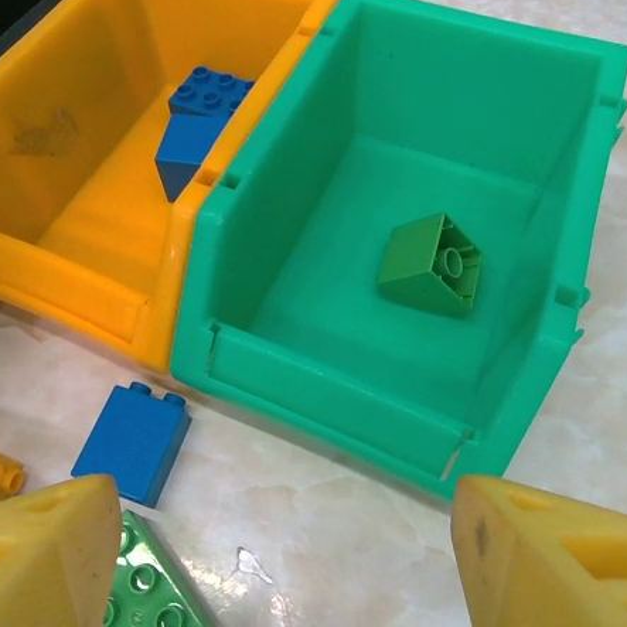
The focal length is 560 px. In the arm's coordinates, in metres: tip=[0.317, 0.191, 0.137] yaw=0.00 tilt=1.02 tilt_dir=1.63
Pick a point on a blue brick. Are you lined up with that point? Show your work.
Blue brick: pixel (139, 429)
Where the gripper would land if lowered vertically: (315, 578)
Offset right in the image: about -0.066 m
Offset up in the image: about 0.051 m
Image right, in the arm's axes = (cos(yaw), sin(yaw)) = (cos(0.00), sin(0.00)) = (1.000, 0.000)
Image up, in the arm's axes = (-sin(yaw), cos(yaw)) = (0.000, 1.000)
Move = offset right * image right + offset up * image up = -0.066 * (1.000, 0.000) + 0.051 * (0.000, 1.000) = (-0.066, 0.051) m
Target = tip + move = (0.317, 0.191) + (-0.066, 0.051) = (0.251, 0.242) m
Distance to move = sqrt((-0.066)^2 + 0.051^2) = 0.083 m
Lined up (within 0.02 m)? 0.083 >= 0.02, so no
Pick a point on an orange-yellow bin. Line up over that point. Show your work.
Orange-yellow bin: pixel (58, 224)
Where the gripper would land if lowered vertically: (315, 578)
Offset right in the image: about -0.126 m
Offset up in the image: about 0.163 m
Image right, in the arm's axes = (cos(yaw), sin(yaw)) = (cos(0.00), sin(0.00)) = (1.000, 0.000)
Image up, in the arm's axes = (-sin(yaw), cos(yaw)) = (0.000, 1.000)
Move = offset right * image right + offset up * image up = -0.126 * (1.000, 0.000) + 0.163 * (0.000, 1.000) = (-0.126, 0.163) m
Target = tip + move = (0.317, 0.191) + (-0.126, 0.163) = (0.191, 0.354) m
Distance to move = sqrt((-0.126)^2 + 0.163^2) = 0.206 m
Lined up already (within 0.02 m)? 0.206 >= 0.02, so no
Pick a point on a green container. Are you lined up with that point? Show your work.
Green container: pixel (419, 111)
Where the gripper would land if lowered vertically: (315, 578)
Offset right in the image: about 0.059 m
Offset up in the image: about 0.200 m
Image right, in the arm's axes = (cos(yaw), sin(yaw)) = (cos(0.00), sin(0.00)) = (1.000, 0.000)
Image up, in the arm's axes = (-sin(yaw), cos(yaw)) = (0.000, 1.000)
Move = offset right * image right + offset up * image up = 0.059 * (1.000, 0.000) + 0.200 * (0.000, 1.000) = (0.059, 0.200) m
Target = tip + move = (0.317, 0.191) + (0.059, 0.200) = (0.376, 0.391) m
Distance to move = sqrt(0.059^2 + 0.200^2) = 0.209 m
Lined up (within 0.02 m)? 0.209 >= 0.02, so no
